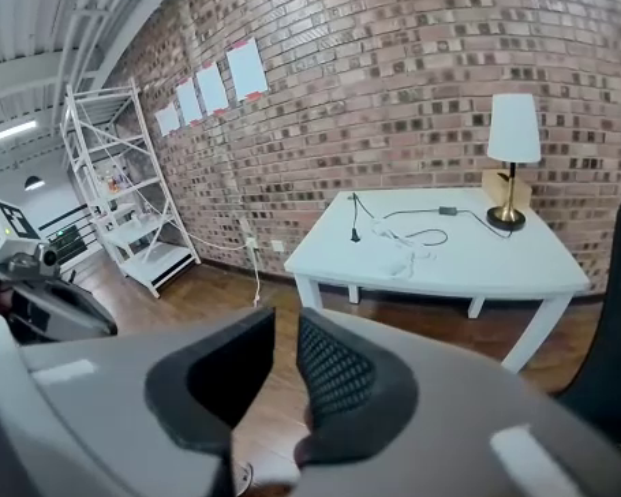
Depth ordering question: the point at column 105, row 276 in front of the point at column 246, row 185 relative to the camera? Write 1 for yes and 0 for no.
0
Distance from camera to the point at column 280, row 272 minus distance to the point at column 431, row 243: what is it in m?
Approximately 1.07 m
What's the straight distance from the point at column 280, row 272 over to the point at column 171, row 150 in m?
Approximately 1.39 m
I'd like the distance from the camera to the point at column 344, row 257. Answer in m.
Approximately 0.59 m
